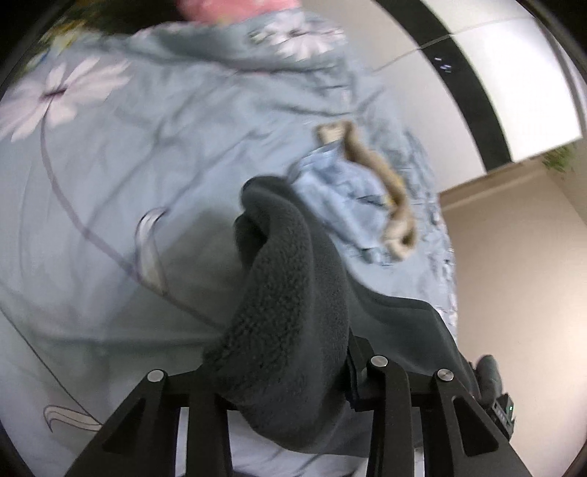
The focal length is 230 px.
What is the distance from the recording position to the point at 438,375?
0.208 ft

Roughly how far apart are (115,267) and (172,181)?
4.25 inches

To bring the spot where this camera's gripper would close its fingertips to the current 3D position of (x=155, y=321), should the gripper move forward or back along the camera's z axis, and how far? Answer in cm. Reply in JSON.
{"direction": "forward", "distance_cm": 4.5}

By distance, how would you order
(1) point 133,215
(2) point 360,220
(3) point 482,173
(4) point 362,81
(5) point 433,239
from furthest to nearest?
(3) point 482,173 → (5) point 433,239 → (4) point 362,81 → (2) point 360,220 → (1) point 133,215

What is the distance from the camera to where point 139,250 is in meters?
0.18

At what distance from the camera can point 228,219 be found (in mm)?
255

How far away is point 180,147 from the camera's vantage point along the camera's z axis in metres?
0.21

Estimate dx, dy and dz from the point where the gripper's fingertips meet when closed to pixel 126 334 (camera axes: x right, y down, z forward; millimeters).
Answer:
(-155, 35, 22)

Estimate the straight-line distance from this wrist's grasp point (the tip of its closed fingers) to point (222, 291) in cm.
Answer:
12.8

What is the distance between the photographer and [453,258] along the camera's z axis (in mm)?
1124

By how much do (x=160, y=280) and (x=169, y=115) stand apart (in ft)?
0.68

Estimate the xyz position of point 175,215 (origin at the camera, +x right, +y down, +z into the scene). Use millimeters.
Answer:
(-131, -45, 216)

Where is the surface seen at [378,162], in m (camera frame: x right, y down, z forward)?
(0.162, -0.187, 0.400)

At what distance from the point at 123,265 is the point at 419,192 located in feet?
2.88

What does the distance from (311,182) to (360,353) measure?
0.29m

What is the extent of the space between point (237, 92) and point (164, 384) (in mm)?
346

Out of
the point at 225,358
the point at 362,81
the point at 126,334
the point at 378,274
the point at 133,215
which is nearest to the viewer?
the point at 225,358

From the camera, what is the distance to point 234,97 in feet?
0.83

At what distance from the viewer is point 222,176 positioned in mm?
260

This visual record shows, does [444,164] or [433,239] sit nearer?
[433,239]

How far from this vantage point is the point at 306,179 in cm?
32.5

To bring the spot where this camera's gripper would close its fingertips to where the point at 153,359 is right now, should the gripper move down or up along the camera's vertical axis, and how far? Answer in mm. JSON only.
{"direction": "down", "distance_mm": 61}

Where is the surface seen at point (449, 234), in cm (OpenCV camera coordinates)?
(199.5, -29.4, 244.1)

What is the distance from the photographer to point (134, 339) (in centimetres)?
15.7

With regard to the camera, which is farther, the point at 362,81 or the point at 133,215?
the point at 362,81

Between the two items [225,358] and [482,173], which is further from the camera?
[482,173]

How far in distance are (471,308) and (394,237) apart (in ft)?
6.66
